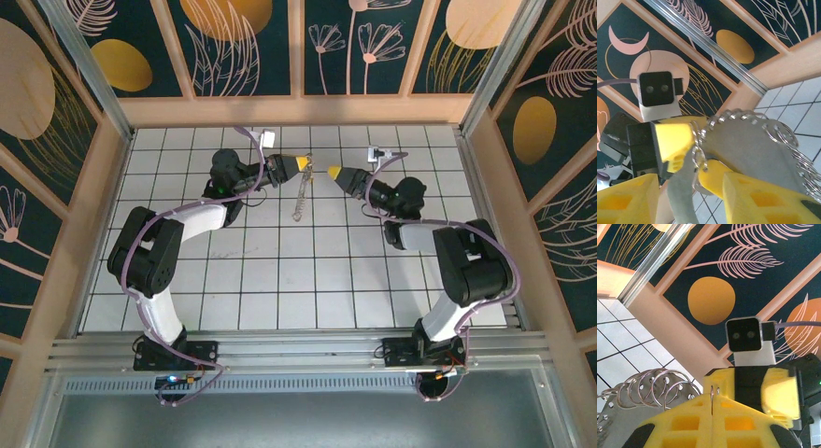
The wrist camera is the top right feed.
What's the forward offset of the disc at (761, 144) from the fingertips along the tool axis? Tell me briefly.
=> 4.8 centimeters along the approach axis.
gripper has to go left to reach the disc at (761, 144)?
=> no
